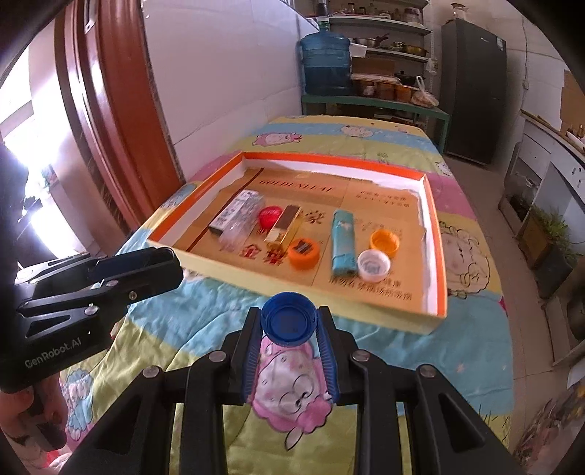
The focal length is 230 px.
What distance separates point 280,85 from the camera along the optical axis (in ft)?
2.316

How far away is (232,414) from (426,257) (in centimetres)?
22.9

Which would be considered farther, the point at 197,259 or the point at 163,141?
the point at 163,141

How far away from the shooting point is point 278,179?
13.04 inches

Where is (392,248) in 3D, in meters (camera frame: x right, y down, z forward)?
(0.102, -0.007, 0.209)

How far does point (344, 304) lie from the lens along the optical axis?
0.517 ft

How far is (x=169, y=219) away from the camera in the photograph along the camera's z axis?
0.244 metres

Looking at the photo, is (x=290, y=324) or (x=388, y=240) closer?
(x=290, y=324)

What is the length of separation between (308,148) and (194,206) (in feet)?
0.872

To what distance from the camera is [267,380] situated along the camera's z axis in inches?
5.74

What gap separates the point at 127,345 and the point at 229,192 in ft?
0.810

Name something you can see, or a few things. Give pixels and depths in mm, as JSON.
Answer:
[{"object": "orange-rimmed box", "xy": [437, 234], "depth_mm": 186}, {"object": "blue bottle cap", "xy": [289, 322], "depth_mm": 116}, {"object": "white cap", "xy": [374, 265], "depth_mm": 196}, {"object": "teal tube", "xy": [343, 241], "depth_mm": 211}, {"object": "orange cap", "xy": [302, 253], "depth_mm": 207}]

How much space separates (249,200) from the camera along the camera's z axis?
261 mm

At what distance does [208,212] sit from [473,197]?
1655mm

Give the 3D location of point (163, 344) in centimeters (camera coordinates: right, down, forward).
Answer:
(-11.5, 8.0, 16.8)

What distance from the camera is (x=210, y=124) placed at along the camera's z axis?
0.408 meters

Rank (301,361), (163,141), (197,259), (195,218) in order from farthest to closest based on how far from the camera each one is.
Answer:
(163,141), (195,218), (197,259), (301,361)

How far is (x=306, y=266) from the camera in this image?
0.683 feet
